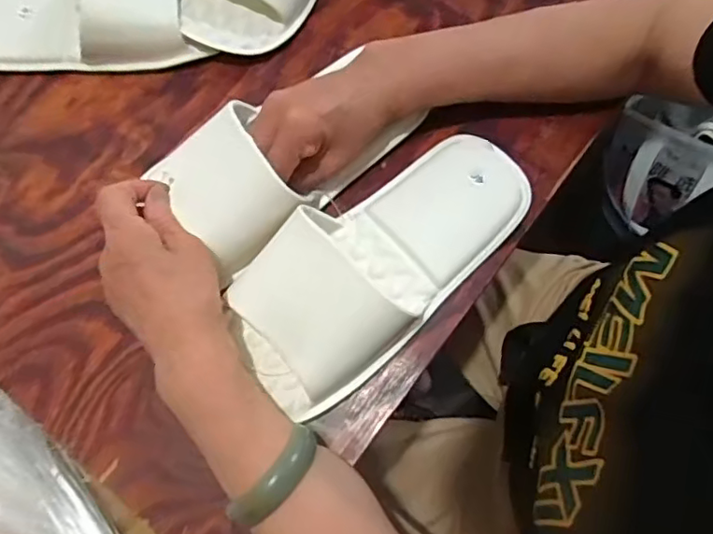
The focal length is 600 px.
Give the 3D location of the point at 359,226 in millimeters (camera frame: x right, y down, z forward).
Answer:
(2, -29, 423)

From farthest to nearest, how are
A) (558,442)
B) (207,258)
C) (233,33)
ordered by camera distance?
(233,33) > (207,258) > (558,442)

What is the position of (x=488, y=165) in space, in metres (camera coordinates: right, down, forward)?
(0.095, -0.073, 0.425)

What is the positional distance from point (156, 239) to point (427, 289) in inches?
7.04

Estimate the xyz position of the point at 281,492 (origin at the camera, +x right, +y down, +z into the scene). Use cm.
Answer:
(-4.2, 12.9, 34.3)

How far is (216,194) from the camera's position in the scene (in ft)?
1.308

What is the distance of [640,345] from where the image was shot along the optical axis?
0.301 m

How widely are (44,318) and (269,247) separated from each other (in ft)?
0.624

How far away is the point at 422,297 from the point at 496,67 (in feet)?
0.548

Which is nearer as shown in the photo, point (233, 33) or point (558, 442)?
point (558, 442)

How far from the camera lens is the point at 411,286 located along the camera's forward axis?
0.411m

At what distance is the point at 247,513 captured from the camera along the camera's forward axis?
338mm

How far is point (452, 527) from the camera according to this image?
0.521m

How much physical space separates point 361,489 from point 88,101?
0.372 meters

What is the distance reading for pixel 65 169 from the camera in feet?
1.567

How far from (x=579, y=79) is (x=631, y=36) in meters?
0.041

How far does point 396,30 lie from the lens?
492 millimetres

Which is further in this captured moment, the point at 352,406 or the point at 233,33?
the point at 233,33

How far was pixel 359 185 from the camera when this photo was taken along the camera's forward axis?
440 millimetres

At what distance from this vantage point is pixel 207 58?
48.4 centimetres

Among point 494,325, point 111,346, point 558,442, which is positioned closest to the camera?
point 558,442

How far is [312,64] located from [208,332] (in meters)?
0.245

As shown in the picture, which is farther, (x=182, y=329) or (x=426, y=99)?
(x=426, y=99)
